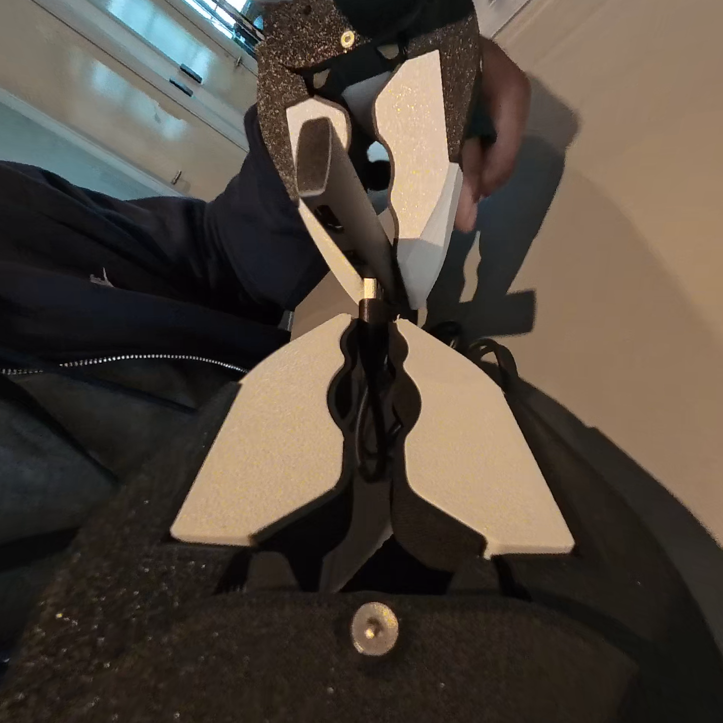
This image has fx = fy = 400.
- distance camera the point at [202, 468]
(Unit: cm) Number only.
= 7.6
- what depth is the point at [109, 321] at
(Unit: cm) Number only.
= 27.5
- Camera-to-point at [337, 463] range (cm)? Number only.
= 7.7
